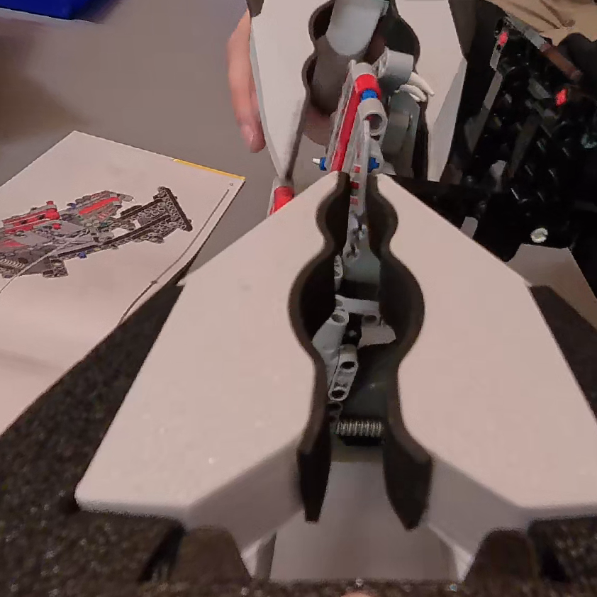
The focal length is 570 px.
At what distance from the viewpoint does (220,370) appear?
0.084 m

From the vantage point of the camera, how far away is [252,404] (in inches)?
3.10

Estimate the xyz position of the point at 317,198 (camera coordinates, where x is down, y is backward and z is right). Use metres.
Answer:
(-0.022, -0.120, 0.005)

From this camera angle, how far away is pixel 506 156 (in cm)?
20.0

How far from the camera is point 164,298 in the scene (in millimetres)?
98

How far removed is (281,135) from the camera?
0.608 feet

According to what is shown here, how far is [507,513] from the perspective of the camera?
0.064 metres

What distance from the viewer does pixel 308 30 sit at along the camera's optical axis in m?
0.201

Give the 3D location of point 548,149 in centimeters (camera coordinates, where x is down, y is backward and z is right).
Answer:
(-5.0, -17.8, 8.4)

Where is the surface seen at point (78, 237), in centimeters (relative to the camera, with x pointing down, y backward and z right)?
(-3.7, -33.3, -12.0)

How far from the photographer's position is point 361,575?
0.228m

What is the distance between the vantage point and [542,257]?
39.0cm
